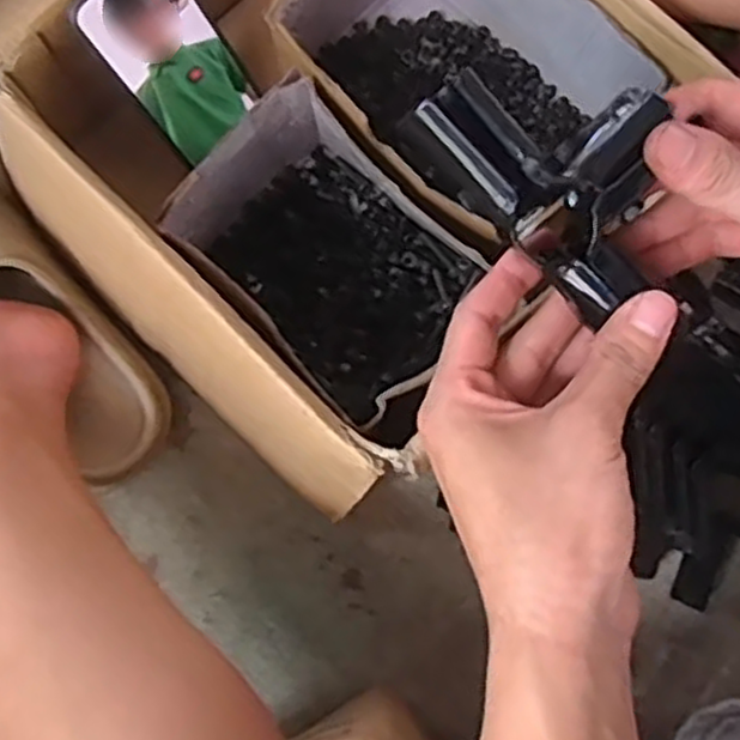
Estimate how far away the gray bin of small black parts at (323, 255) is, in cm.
52.0
